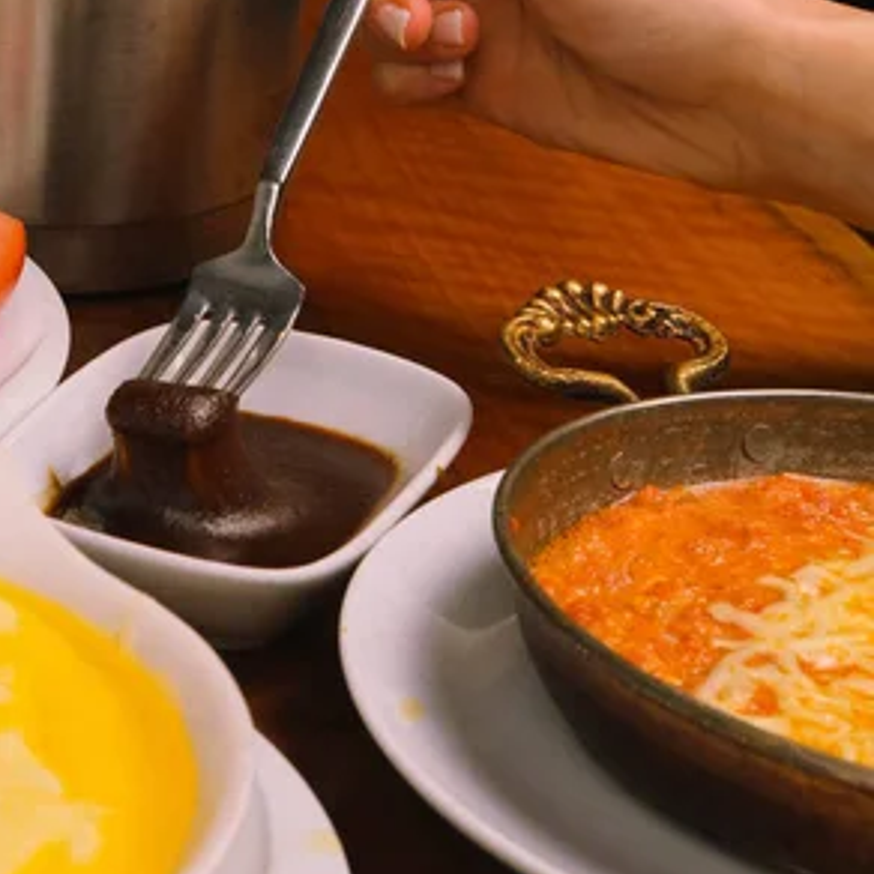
Hey, how wide's the white bowl located at (288, 393)?
Answer: Just about 11.2 cm.
How far is the white bowl located at (288, 393) located from the metal fork located at (249, 276)?
Answer: roughly 3.4 cm
